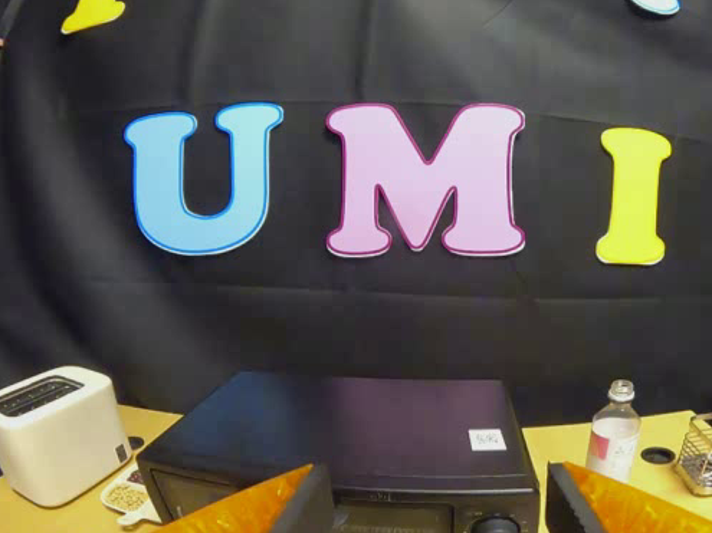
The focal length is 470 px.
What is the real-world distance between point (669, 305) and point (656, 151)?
36.8cm

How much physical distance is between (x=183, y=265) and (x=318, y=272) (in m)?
0.26

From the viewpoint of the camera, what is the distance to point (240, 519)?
106mm

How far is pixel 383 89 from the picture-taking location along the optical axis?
0.80 m

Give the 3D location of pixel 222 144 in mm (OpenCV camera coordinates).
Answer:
(-253, -256, 822)

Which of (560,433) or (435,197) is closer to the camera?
(560,433)

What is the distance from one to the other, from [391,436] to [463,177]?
1.886 feet

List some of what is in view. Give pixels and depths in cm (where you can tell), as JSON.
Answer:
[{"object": "black toaster oven", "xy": [366, 460], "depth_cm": 33.5}, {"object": "clear bottle", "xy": [612, 433]}, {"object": "white toaster", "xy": [53, 433], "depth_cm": 47.1}, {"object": "small patterned dish", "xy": [125, 494], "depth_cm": 49.3}]

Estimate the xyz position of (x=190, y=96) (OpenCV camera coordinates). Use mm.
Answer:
(-329, -368, 814)

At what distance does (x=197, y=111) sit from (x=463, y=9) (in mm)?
554

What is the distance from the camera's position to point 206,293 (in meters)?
0.85

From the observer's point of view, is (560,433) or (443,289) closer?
(560,433)

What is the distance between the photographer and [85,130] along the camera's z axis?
32.47 inches

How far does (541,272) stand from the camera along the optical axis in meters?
0.81

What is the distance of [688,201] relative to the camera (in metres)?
0.78

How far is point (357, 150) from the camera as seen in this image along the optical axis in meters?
0.81

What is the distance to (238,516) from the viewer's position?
0.11 m

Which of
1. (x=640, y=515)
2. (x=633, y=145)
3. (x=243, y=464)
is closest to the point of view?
(x=640, y=515)
